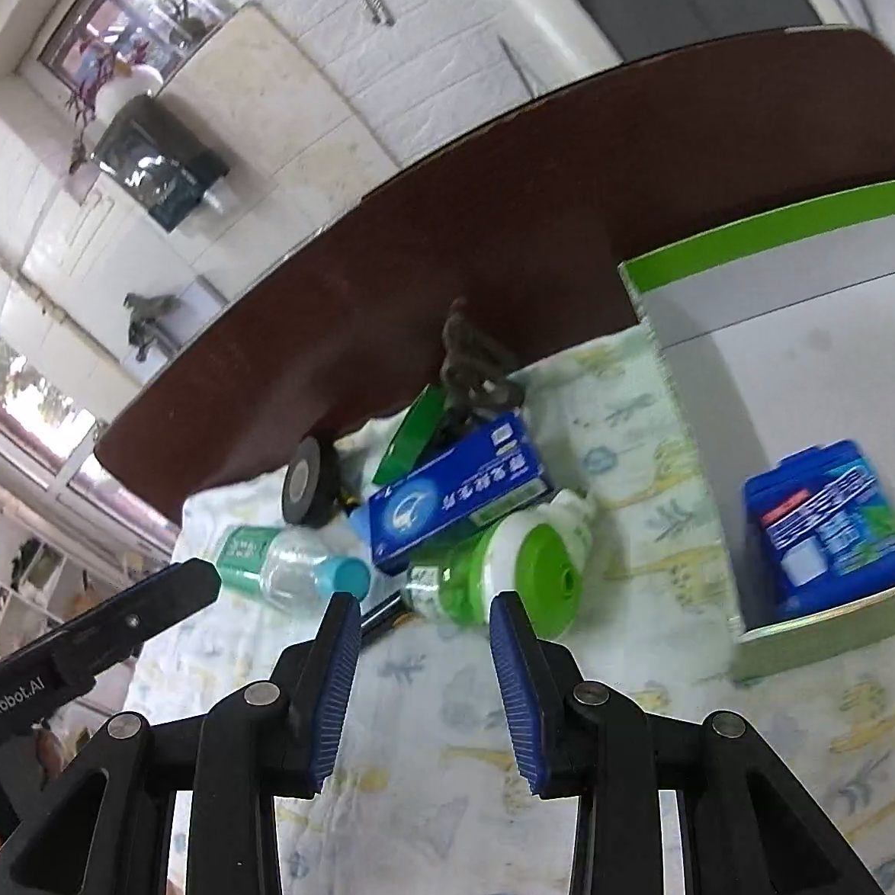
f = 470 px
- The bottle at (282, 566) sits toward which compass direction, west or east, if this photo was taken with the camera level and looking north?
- west
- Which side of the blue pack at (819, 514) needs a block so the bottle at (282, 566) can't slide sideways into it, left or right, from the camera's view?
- left
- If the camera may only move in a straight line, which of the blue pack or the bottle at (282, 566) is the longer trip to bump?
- the bottle
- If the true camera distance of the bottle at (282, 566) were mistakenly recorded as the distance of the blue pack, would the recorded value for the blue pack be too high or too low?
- too high
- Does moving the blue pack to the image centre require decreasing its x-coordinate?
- yes
